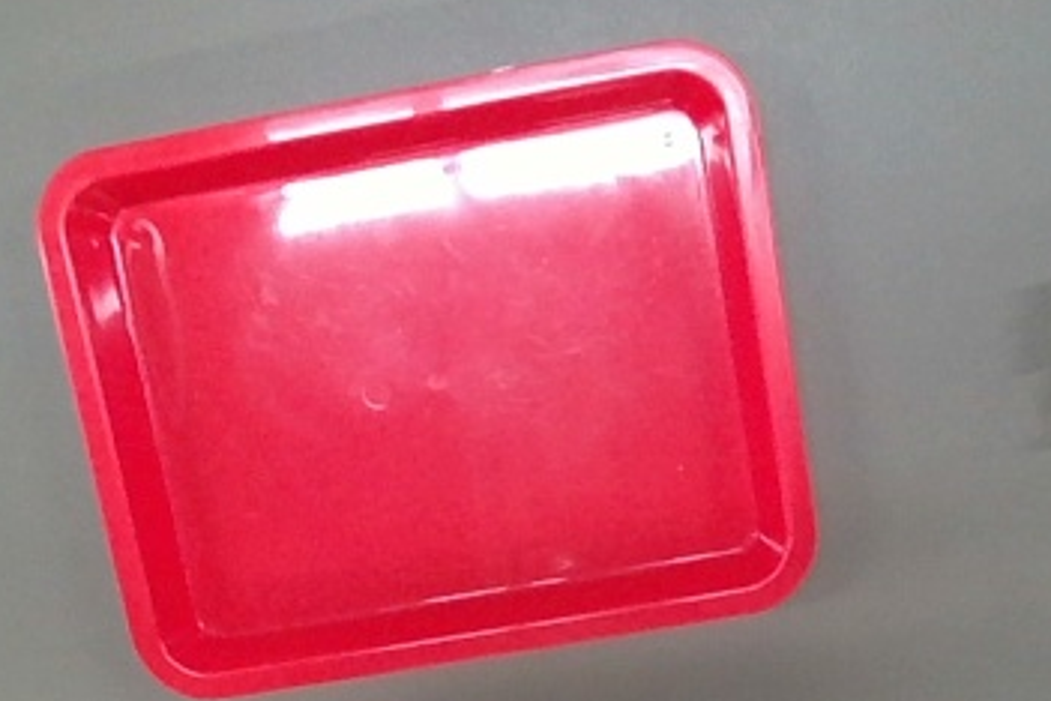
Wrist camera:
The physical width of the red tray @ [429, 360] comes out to 32.9 centimeters.
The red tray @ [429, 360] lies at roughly 56.3 centimeters from the camera.
